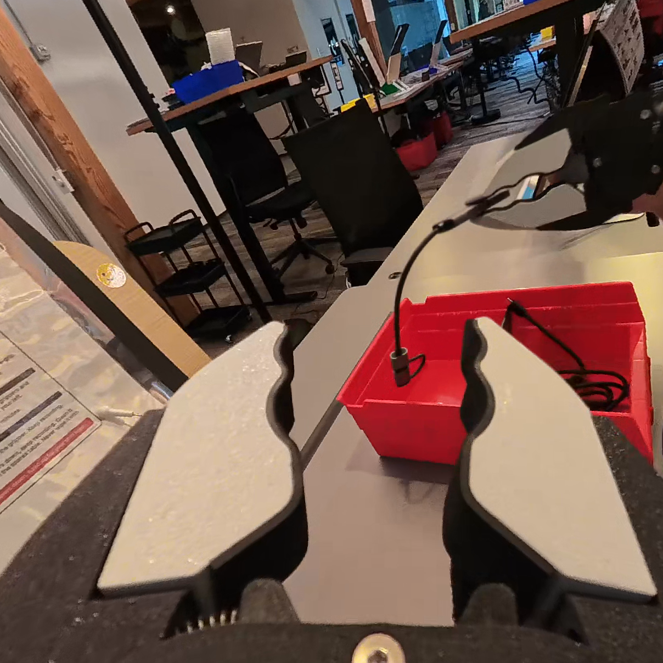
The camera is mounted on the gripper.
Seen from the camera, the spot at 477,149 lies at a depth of 1.752 m.
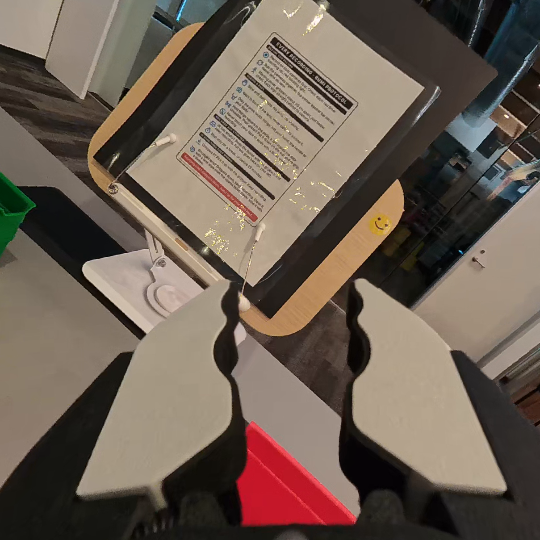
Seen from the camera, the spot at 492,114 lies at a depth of 4.210 m.
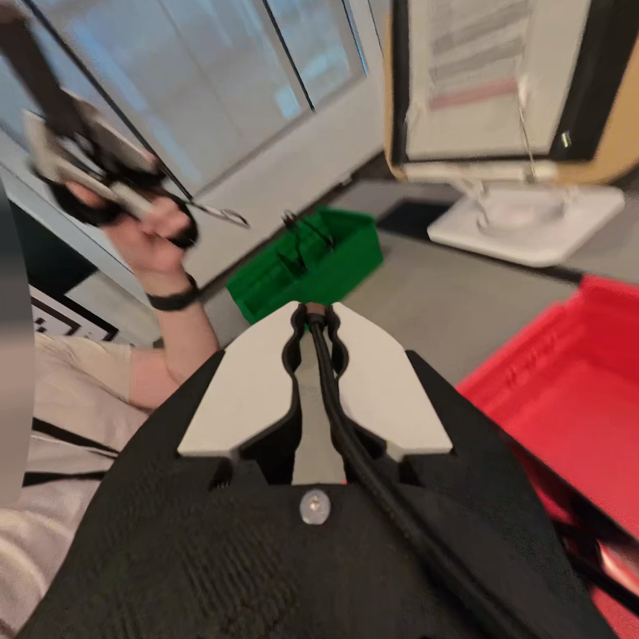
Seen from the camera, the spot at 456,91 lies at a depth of 0.331 m.
